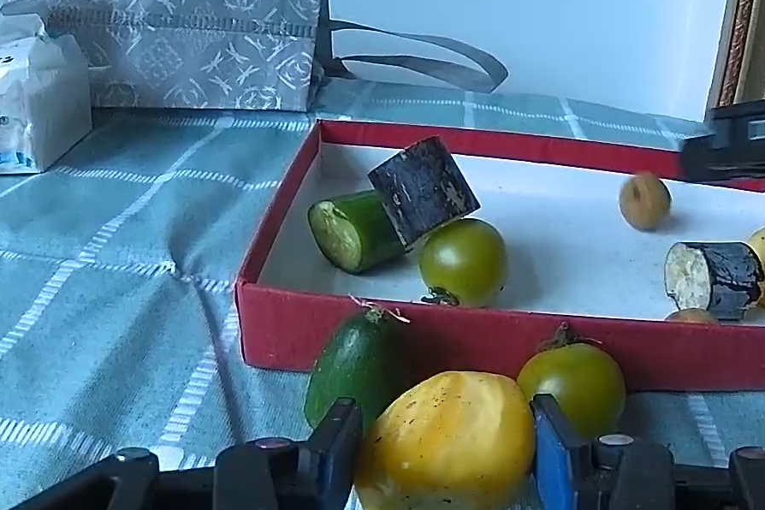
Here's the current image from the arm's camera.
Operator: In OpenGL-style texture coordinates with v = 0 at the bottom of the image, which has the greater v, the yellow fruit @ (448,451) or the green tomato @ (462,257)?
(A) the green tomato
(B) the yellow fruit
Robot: A
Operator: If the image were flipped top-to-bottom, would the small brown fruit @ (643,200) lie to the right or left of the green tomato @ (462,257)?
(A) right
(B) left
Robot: A
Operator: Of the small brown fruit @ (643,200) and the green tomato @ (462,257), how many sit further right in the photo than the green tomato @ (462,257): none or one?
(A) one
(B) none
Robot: A
